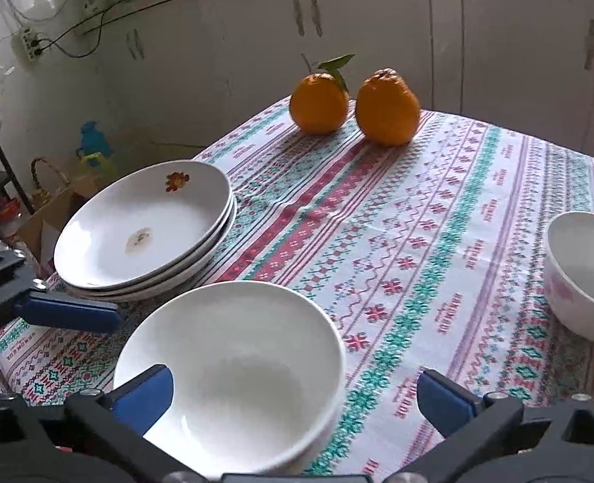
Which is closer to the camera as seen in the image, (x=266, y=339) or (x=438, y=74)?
(x=266, y=339)

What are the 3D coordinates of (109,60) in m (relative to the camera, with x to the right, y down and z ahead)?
(-0.878, -0.880, 1.520)

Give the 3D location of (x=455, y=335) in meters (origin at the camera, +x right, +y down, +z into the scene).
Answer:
(0.109, 0.062, 0.241)

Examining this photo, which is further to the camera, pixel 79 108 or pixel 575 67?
pixel 79 108

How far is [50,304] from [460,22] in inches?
41.09

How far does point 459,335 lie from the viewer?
241 mm

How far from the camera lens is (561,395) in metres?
0.189

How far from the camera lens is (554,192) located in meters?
0.349

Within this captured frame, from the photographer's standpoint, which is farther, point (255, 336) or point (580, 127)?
point (580, 127)

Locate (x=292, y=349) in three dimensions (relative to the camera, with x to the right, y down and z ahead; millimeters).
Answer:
(-2, 51, 176)

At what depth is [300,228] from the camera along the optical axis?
1.151ft

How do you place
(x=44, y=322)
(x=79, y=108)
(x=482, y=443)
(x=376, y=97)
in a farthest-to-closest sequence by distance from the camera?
(x=79, y=108)
(x=376, y=97)
(x=44, y=322)
(x=482, y=443)

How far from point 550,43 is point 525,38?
0.066 meters

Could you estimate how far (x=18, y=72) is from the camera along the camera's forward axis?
1.240 meters

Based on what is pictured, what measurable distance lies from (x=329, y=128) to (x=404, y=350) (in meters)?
0.328

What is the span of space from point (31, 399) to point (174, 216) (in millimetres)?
219

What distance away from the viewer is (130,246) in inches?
13.32

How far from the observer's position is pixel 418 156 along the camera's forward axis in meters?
0.423

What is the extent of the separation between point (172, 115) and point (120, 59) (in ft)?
1.297

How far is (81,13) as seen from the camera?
1.399m

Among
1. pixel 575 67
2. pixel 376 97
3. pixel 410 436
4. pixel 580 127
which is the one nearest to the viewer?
pixel 410 436

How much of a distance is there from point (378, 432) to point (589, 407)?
0.150 meters

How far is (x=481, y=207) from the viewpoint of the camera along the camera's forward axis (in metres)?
0.343
